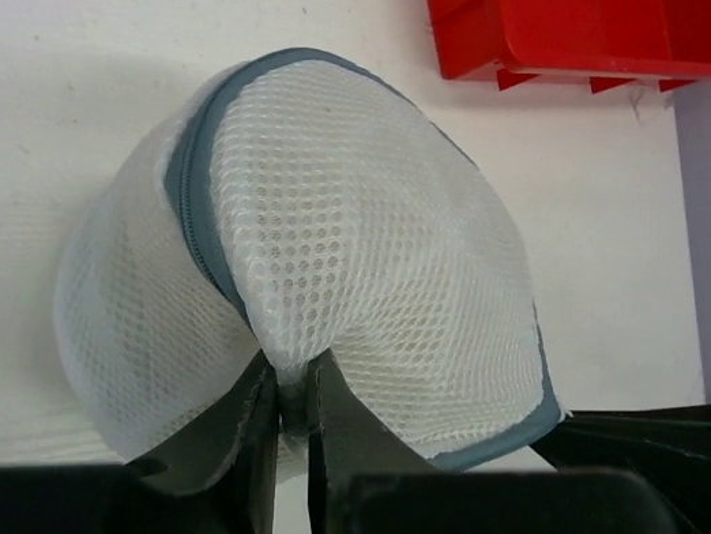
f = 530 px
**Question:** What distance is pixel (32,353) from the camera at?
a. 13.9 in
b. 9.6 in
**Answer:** b.

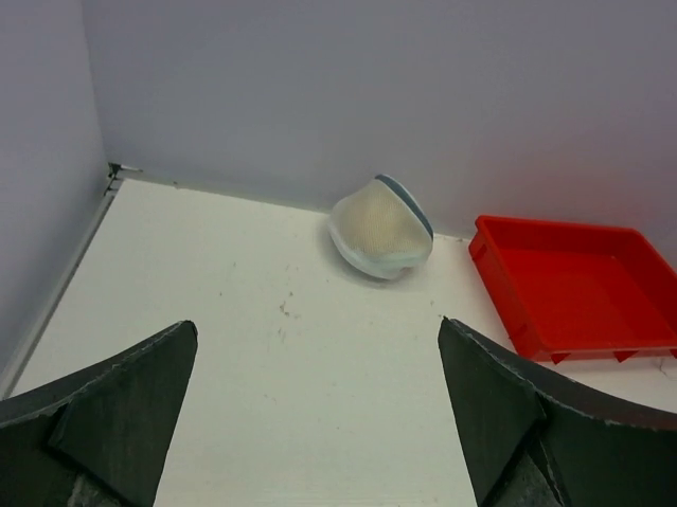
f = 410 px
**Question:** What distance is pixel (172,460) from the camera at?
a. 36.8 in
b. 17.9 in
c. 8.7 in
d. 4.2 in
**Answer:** b.

